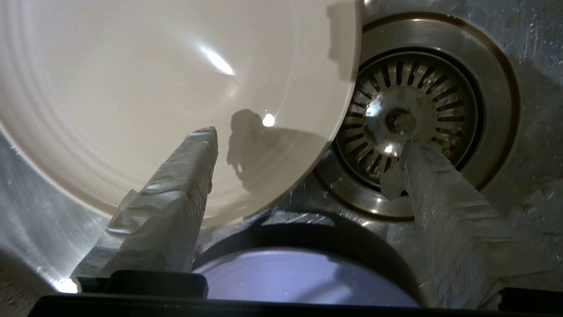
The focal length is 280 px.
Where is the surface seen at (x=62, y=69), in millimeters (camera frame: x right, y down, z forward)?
(-118, -48, 151)

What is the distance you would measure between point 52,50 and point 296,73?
0.422 ft

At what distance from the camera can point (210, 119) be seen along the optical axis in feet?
0.520

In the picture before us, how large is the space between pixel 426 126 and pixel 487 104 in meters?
0.033

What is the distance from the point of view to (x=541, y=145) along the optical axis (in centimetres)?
15.6

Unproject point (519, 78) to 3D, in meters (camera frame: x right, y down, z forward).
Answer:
(0.127, -0.043, 0.150)

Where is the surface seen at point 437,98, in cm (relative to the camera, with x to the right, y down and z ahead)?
(8.9, -3.5, 16.3)

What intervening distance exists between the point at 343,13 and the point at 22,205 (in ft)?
0.778

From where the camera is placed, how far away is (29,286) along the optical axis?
0.656ft

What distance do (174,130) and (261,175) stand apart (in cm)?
5.6

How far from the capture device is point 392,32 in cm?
15.2

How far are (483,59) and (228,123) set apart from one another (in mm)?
142

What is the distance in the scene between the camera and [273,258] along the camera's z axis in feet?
0.545

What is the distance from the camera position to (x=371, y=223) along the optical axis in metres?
0.179

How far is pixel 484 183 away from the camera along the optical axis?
0.539 feet

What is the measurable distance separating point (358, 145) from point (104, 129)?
0.149 meters

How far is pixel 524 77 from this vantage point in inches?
5.89

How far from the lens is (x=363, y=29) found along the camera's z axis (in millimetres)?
154
